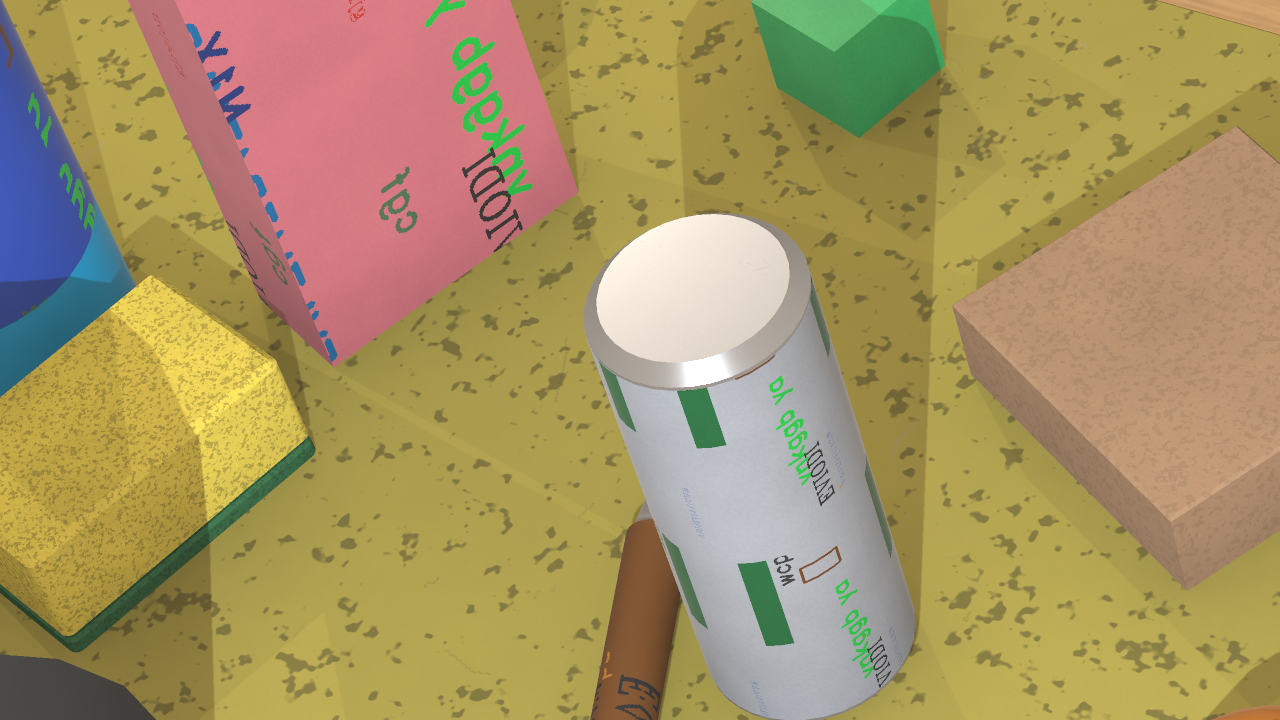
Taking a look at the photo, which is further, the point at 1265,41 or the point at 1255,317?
the point at 1265,41

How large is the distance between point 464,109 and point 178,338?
0.10 metres

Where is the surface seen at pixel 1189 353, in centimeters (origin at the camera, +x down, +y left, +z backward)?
(-0.2, -13.6, -111.9)

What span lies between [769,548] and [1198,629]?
0.12 meters

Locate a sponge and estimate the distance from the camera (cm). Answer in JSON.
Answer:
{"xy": [135, 457], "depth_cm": 116.7}

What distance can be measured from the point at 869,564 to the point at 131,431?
0.21 meters

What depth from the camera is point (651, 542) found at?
1.14 metres

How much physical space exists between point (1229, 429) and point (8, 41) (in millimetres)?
332

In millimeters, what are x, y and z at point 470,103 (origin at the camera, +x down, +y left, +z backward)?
(-68, 45, -1204)

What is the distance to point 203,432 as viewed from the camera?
1.17 meters

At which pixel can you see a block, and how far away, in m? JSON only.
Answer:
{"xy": [850, 54], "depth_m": 1.217}

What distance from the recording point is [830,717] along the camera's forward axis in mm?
1107

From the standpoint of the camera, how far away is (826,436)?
3.419 ft

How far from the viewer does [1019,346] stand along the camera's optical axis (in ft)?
3.72

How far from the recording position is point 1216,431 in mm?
1101

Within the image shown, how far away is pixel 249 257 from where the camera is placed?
1228 mm

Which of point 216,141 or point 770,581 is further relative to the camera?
point 216,141

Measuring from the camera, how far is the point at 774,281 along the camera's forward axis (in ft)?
3.35
